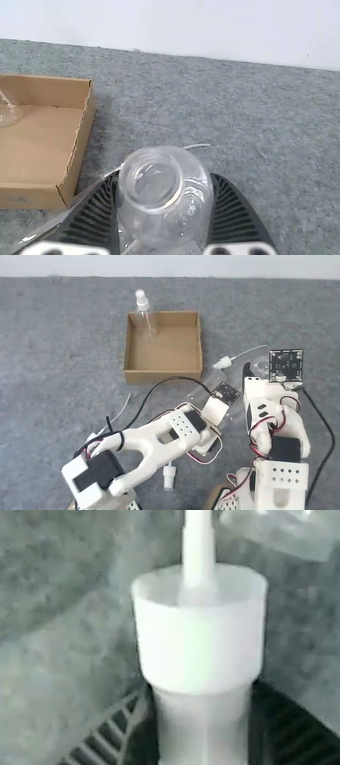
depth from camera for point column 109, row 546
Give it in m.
0.116 metres

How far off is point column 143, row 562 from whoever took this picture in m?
0.118 metres

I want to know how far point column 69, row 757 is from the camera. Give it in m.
0.106 metres

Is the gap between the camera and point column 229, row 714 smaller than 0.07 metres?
no

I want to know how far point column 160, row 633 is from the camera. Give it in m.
0.113 metres

